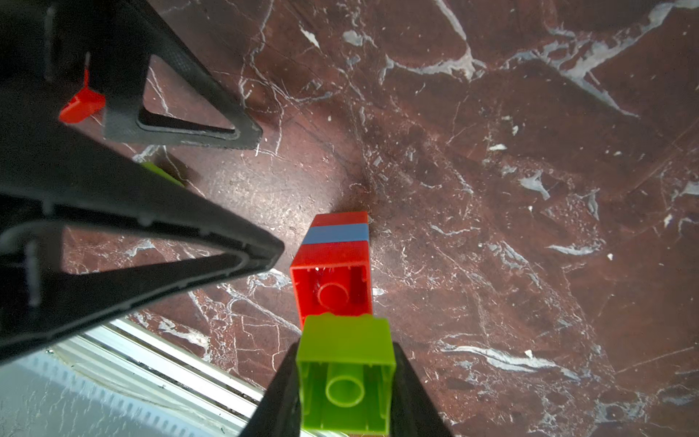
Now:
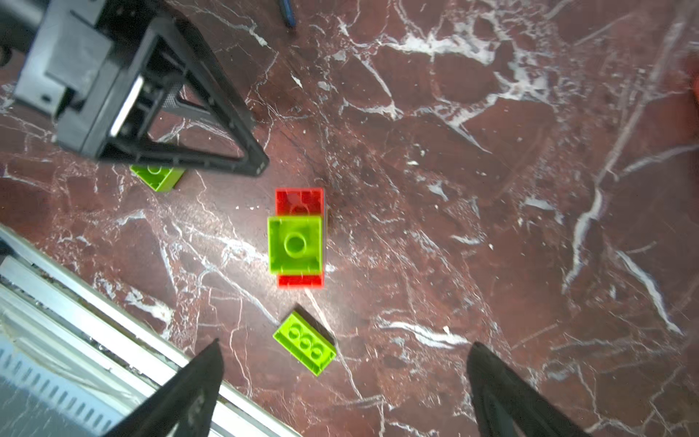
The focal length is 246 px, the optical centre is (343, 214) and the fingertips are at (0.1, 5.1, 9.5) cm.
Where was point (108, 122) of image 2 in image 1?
out of view
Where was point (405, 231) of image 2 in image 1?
[480, 243]
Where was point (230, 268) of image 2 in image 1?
[260, 295]
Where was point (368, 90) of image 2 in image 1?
[427, 34]
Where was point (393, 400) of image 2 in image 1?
[456, 417]
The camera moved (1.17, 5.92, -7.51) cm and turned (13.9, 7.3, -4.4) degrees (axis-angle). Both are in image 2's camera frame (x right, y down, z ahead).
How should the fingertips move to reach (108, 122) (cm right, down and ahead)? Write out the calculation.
Match in image 1: out of view, so can't triangulate
Depth by eye ≈ 10.4 cm
Right of the camera ≈ -10.0 cm
Down from the camera ≈ -3.7 cm
Offset = (right, down, depth) - fingertips = (-10.0, -3.7, 10.4) - (0.1, 5.1, 9.5) = (-10.1, -8.8, 0.9) cm
Between the fingers? no
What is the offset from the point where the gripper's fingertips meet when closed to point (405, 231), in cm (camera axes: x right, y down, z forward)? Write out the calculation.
Match in image 1: (480, 243)
Lens distortion: small
With the camera's turn undone = (480, 243) rotated by (-13.9, -7.3, 4.4) degrees = (444, 312)
Shift in y = 312 - 231 = 81 px
Pixels from centre = 312 - 214 = 98 px
Depth = (focal length * move down - pixels from centre * move ahead) / shift = (246 * 5.92 - 98 * (-7.51)) / 81 = (1456.32 - (-735.98)) / 81 = 2192.3 / 81 = 27.1 cm
Right of the camera ≈ 6.8 cm
Down from the camera ≈ 1.7 cm
Offset = (right, down, depth) - fingertips = (6.8, 1.7, 27.1) - (0.1, 5.1, 9.5) = (6.7, -3.4, 17.6) cm
Between the fingers? no
